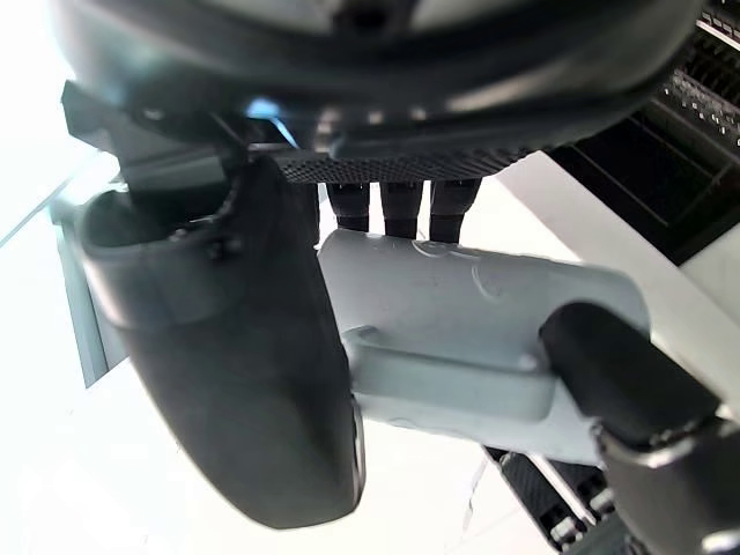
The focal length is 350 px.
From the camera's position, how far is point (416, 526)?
0.702 metres

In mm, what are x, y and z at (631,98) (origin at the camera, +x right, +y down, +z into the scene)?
(36, -25, 48)

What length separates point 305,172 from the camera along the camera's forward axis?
0.252 feet

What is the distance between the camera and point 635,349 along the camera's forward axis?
2.88 inches

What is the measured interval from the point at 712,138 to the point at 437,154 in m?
0.364

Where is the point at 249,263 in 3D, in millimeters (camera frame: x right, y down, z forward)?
(-17, -3, 46)

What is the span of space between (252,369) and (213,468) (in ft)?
0.080

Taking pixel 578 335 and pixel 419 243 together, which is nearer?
pixel 578 335

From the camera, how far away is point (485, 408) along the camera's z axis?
8.8 cm

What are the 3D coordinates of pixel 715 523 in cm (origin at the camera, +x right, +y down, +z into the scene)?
(5.9, 4.1, 5.7)

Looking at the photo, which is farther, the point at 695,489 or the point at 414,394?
the point at 414,394

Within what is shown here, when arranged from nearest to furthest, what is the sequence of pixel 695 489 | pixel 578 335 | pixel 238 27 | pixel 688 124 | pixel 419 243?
1. pixel 238 27
2. pixel 695 489
3. pixel 578 335
4. pixel 419 243
5. pixel 688 124

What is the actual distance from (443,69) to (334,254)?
0.241 feet

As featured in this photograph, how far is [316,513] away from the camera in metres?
0.072

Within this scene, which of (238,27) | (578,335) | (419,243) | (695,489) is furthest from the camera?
(419,243)

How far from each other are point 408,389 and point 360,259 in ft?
0.135

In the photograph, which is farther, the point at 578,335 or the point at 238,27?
the point at 578,335

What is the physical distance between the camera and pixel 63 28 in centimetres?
3.9

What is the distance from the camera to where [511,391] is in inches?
3.40

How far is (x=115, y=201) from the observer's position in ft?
0.161

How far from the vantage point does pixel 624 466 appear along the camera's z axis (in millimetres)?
64

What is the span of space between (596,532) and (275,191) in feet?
0.620

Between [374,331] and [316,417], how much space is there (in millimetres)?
36
